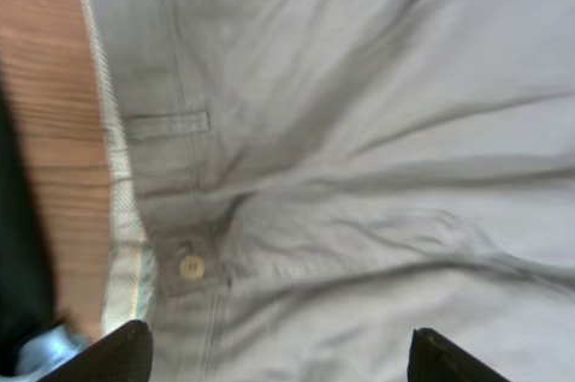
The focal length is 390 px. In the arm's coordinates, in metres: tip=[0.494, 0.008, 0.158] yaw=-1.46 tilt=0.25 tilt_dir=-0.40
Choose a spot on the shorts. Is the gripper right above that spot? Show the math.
Shorts: at (402, 167)
Spot straight below the gripper: (251, 195)
Gap right in the picture ≈ 0.101 m
Gap up in the picture ≈ 0.018 m
Picture right, in the arm's axes = (cos(yaw), sin(yaw)) = (cos(-1.46), sin(-1.46)) = (0.111, -0.994)
Picture up, in the arm's axes = (-sin(yaw), cos(yaw)) = (0.994, 0.111)
Move = gap right · picture right + gap up · picture up = 0.101 · (0.111, -0.994) + 0.018 · (0.994, 0.111) = (0.029, -0.098) m
Goal = tip + move = (0.494, 0.008) + (0.029, -0.098) = (0.523, -0.090) m
Distance to move = √(0.029² + (-0.098)²) = 0.102 m
Lined up (within 0.02 m)? 0.102 ≥ 0.02, so no
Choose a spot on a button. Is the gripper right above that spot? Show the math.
Button: at (191, 266)
Spot straight below the gripper: (251, 195)
Gap right in the picture ≈ -0.040 m
Gap up in the picture ≈ -0.048 m
Picture right, in the arm's axes = (cos(yaw), sin(yaw)) = (cos(-1.46), sin(-1.46)) = (0.111, -0.994)
Picture up, in the arm's axes = (-sin(yaw), cos(yaw)) = (0.994, 0.111)
Move = gap right · picture right + gap up · picture up = -0.040 · (0.111, -0.994) + (-0.048) · (0.994, 0.111) = (-0.052, 0.034) m
Goal = tip + move = (0.494, 0.008) + (-0.052, 0.034) = (0.442, 0.042) m
Distance to move = √((-0.052)² + 0.034²) = 0.062 m
Lined up (within 0.02 m)? 0.062 ≥ 0.02, so no
